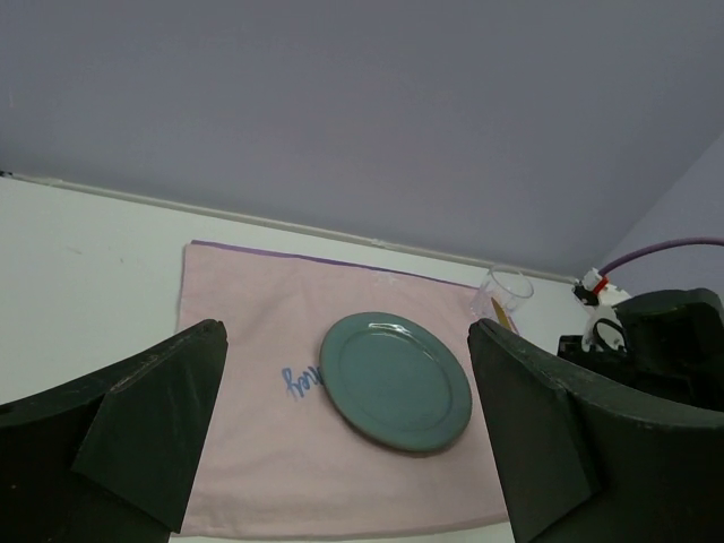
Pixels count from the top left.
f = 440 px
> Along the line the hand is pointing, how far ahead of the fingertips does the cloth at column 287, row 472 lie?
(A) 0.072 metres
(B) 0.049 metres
B
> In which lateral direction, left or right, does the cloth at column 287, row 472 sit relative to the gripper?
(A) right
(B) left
B
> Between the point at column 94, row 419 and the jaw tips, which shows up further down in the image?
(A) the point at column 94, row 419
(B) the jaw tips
A
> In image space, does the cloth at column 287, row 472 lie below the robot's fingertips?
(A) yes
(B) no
A
